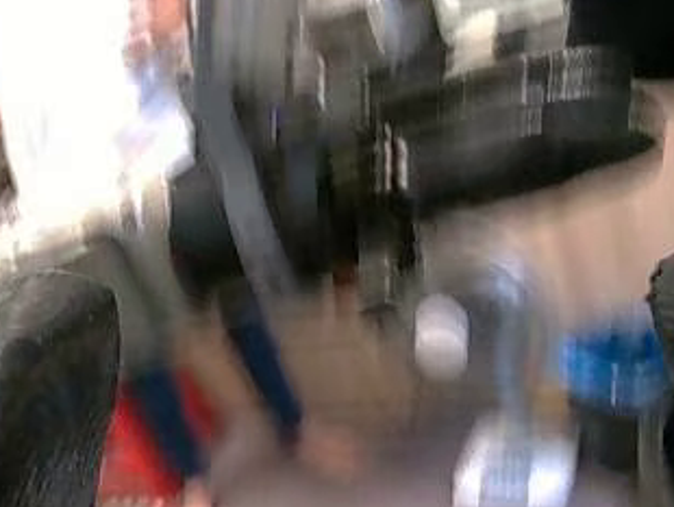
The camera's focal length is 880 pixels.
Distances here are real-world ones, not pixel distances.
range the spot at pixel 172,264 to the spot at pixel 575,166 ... 11 cm
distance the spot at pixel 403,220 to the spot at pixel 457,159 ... 2 cm
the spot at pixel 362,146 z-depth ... 22 cm
